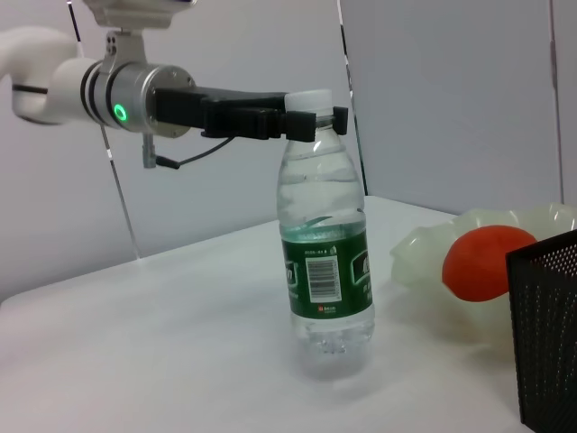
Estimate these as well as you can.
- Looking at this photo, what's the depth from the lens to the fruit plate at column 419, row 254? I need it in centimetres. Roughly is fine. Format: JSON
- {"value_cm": 52}
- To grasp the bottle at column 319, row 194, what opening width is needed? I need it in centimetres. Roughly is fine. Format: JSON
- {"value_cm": 6}
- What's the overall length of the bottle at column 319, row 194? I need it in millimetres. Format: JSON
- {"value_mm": 187}
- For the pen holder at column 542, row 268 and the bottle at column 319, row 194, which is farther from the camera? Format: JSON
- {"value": "bottle"}
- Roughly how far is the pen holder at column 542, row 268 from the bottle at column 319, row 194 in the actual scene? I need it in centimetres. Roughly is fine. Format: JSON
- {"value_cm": 15}
